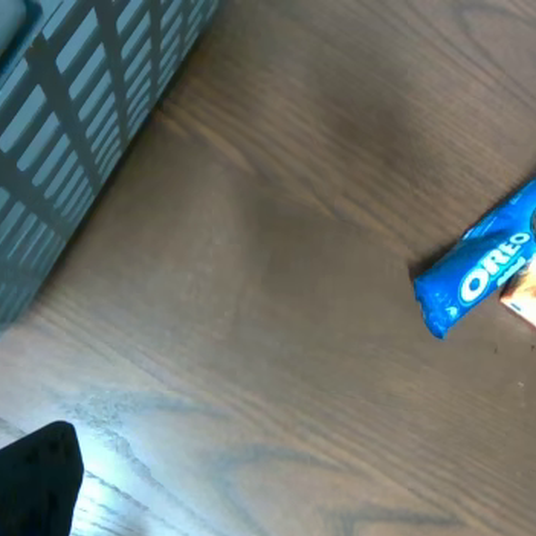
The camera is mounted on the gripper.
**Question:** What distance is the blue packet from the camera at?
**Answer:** Around 412 millimeters.

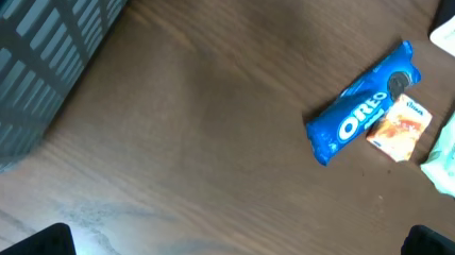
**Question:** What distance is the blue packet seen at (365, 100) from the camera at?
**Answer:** Around 413 millimeters.

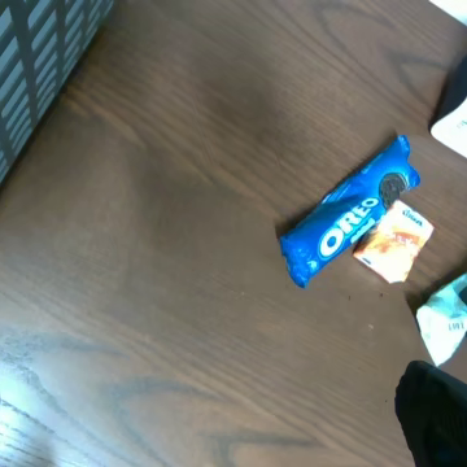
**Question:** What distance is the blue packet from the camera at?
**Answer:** Around 412 millimeters.

